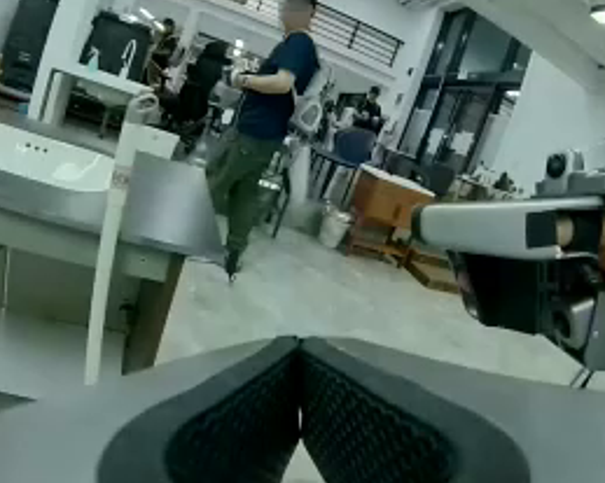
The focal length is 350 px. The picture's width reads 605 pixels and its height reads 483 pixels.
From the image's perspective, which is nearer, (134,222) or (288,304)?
(134,222)

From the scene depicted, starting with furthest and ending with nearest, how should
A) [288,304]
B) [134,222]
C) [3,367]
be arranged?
1. [288,304]
2. [3,367]
3. [134,222]

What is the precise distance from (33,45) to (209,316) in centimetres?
272.7

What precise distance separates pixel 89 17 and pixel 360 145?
2869 millimetres

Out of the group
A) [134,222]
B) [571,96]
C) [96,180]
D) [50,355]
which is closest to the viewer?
[134,222]

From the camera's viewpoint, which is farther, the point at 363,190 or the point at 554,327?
the point at 363,190

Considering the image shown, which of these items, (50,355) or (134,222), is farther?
(50,355)

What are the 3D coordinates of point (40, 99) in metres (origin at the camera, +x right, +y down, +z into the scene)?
(-1.939, -0.974, 2.069)

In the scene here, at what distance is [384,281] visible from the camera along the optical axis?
115.76 inches

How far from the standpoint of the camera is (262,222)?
124.52 inches

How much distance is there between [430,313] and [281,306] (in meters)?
1.278

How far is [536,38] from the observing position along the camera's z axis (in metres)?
2.907

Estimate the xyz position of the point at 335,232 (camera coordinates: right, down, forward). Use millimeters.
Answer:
(295, -80, 3182)

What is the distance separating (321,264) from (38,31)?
308.7 centimetres

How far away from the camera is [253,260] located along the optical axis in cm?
238.0

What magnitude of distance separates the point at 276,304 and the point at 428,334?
1.059 metres

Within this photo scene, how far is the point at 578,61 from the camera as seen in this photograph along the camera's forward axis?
3118mm

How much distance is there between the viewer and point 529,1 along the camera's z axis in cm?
251.6

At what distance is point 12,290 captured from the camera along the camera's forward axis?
81.7 cm

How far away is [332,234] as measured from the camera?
3.188 metres

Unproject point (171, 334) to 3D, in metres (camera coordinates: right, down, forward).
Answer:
(-0.522, 0.389, 1.386)

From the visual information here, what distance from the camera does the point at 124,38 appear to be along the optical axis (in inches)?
92.79

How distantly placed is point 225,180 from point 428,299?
1.951 m
